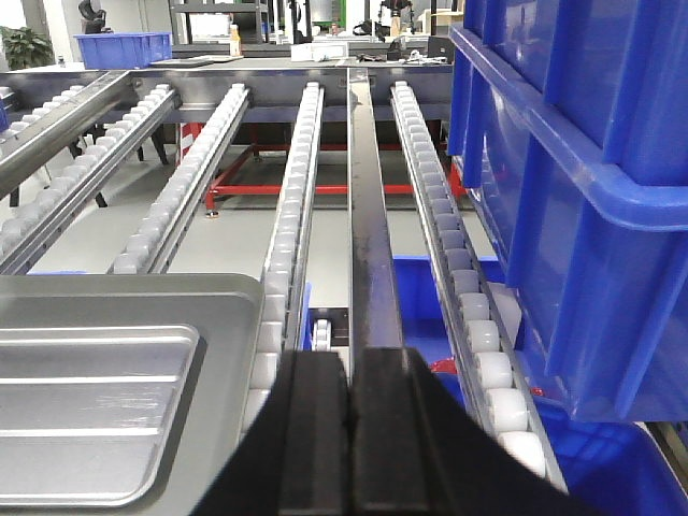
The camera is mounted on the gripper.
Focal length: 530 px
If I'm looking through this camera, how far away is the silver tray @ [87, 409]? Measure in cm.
34.6 cm.
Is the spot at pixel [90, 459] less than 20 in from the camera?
Yes.
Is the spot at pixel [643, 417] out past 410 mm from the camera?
No.
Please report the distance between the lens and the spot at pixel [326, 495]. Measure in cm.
7.1 cm.
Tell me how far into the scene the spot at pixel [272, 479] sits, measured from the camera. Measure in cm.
7.5 cm.
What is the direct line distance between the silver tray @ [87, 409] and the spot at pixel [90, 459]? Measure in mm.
41 mm.
